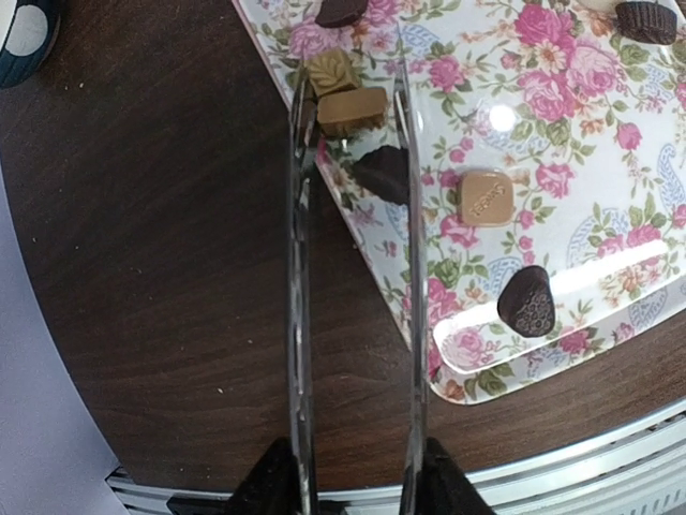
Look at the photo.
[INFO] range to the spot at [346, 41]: 15.8 cm.
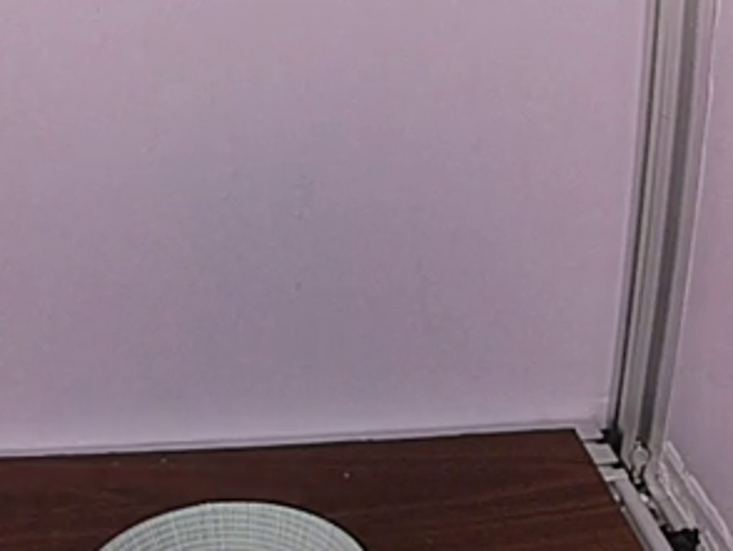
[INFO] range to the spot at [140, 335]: 48.7 cm.
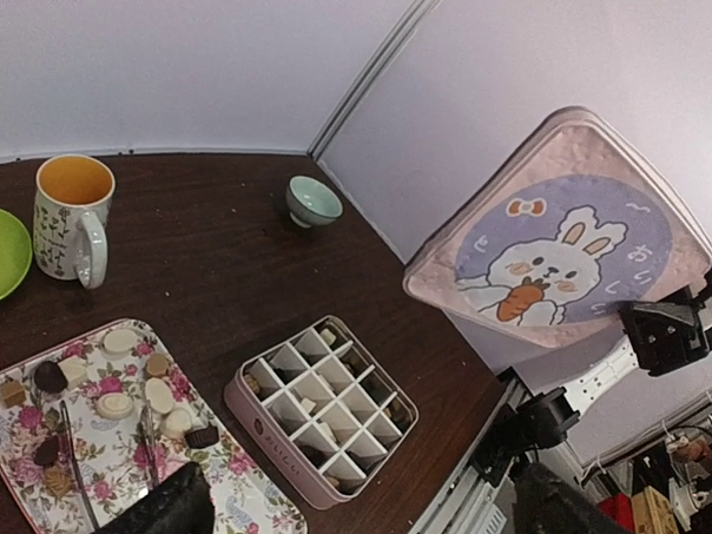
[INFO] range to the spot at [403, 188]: 89.4 cm.
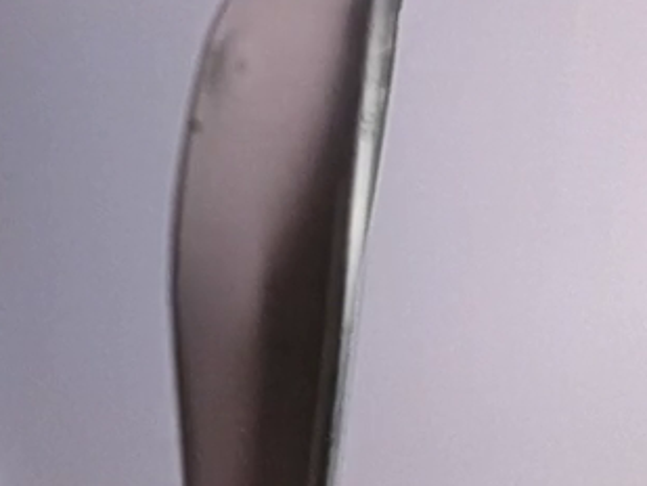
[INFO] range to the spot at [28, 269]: 65.7 cm.
